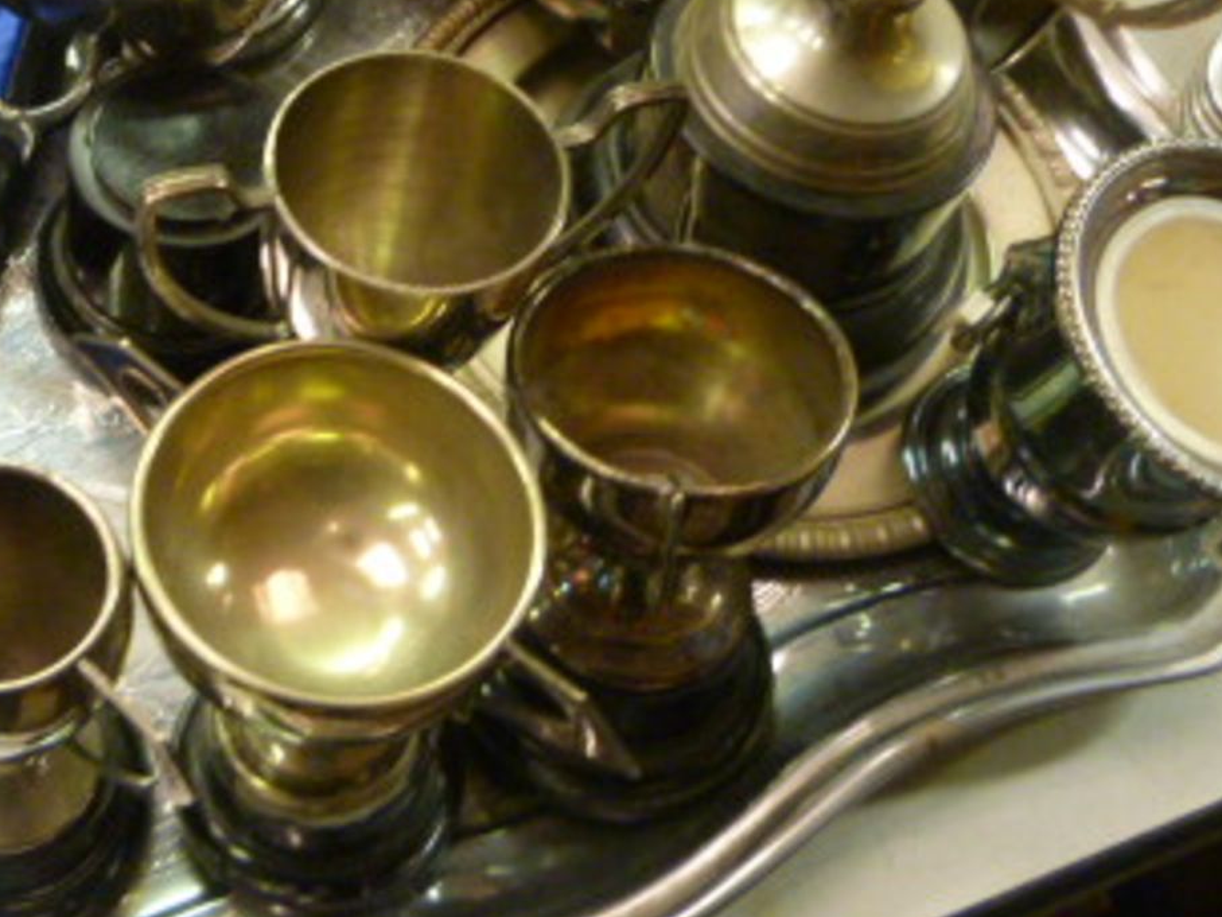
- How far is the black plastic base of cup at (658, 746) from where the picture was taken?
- 52.5 centimetres
